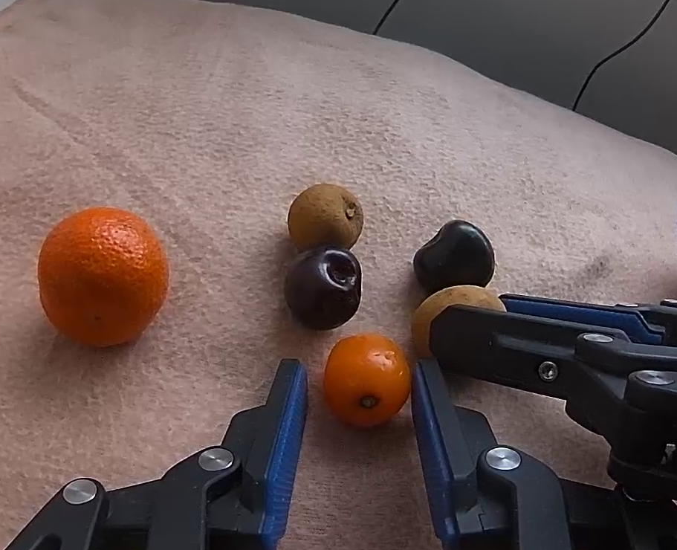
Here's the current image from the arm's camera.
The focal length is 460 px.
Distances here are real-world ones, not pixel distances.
Operator: Between the spot at pixel (292, 381) and the spot at pixel (649, 55), how far is it?
Robot: approx. 51.9 cm
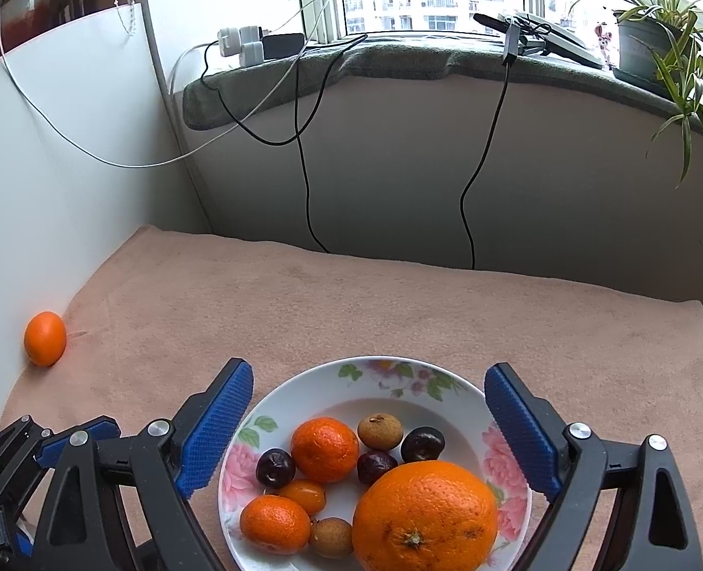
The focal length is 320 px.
Operator: Between the spot at pixel (203, 215) and the spot at pixel (567, 165), how far is it?
Robot: approx. 63.4 cm
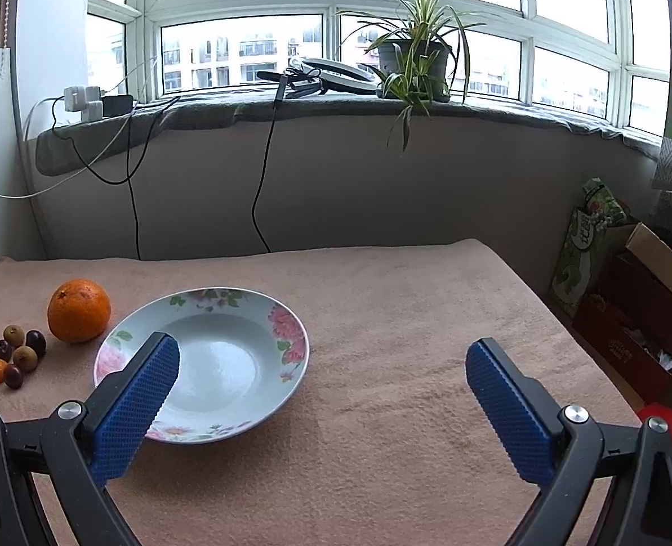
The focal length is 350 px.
Operator: Between the spot at pixel (579, 213) and the spot at pixel (90, 23), how far is it?
Robot: approx. 142.6 cm
